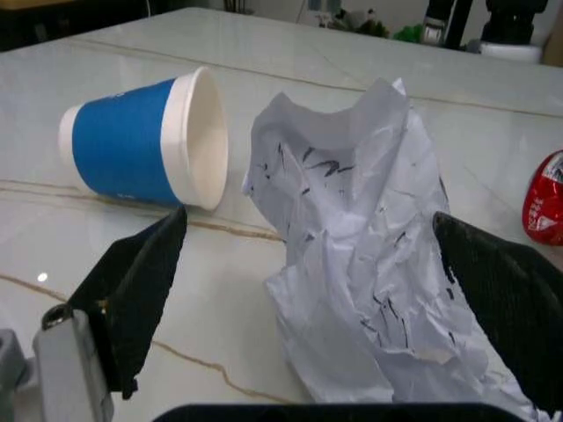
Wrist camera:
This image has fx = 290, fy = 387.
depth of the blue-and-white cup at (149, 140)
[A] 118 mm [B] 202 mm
B
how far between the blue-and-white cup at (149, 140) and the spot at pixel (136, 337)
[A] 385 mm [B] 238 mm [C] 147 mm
C
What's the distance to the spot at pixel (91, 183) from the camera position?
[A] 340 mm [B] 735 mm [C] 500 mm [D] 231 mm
D
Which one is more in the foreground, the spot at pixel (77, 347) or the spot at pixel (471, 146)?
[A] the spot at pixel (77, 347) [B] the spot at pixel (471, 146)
A
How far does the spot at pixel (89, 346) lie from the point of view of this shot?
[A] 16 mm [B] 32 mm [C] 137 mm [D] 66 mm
D
